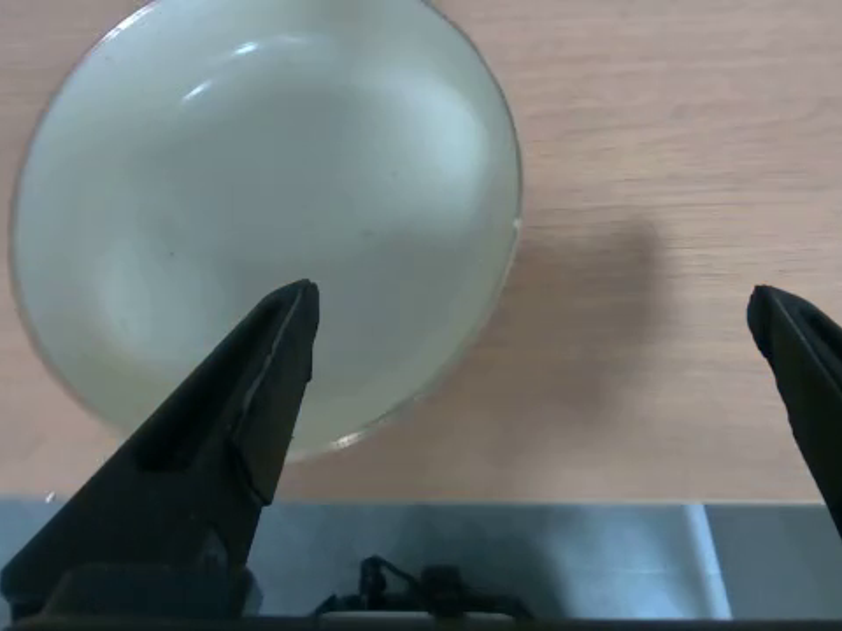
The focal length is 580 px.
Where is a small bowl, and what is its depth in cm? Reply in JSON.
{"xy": [271, 228], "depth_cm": 19.2}
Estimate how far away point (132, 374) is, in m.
0.172
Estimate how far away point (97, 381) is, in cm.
16.3
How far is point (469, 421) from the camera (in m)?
0.169
